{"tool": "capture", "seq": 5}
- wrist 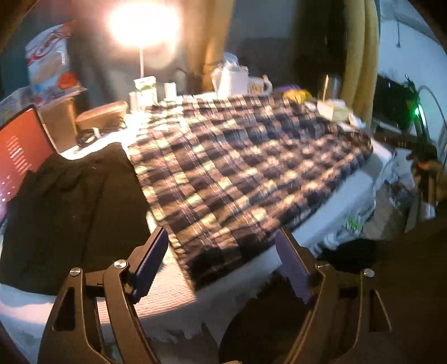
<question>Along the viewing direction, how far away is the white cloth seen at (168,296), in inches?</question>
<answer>4.6 in.</answer>
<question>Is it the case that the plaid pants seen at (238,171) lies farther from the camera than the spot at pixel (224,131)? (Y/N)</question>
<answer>N.</answer>
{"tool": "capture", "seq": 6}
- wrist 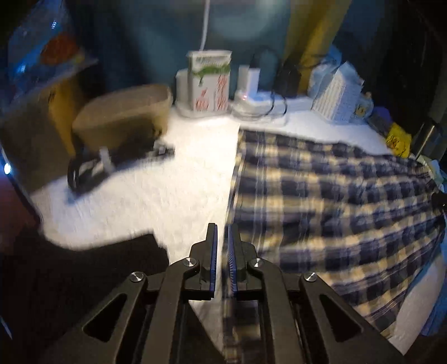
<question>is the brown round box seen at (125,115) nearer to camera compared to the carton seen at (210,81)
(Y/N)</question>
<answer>Y.</answer>
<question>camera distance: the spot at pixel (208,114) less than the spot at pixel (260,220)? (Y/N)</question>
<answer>N.</answer>
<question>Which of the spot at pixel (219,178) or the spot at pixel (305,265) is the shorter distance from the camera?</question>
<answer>The spot at pixel (305,265).</answer>
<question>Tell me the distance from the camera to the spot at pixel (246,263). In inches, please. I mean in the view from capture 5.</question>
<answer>5.8 in.</answer>
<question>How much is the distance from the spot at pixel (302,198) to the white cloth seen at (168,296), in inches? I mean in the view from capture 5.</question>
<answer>7.4 in.</answer>
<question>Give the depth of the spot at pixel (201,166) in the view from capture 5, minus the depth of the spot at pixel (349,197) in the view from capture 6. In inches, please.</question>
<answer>2.5 in.</answer>
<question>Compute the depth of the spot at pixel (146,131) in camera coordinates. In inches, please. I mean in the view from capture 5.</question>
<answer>13.8 in.</answer>
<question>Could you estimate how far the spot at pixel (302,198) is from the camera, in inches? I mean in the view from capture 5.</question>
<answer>7.9 in.</answer>
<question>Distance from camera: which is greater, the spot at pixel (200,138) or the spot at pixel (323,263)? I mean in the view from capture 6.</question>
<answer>The spot at pixel (200,138).</answer>
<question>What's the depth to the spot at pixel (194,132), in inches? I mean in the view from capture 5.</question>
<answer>11.7 in.</answer>
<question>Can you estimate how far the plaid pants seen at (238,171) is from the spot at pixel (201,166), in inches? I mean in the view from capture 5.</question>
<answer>2.1 in.</answer>
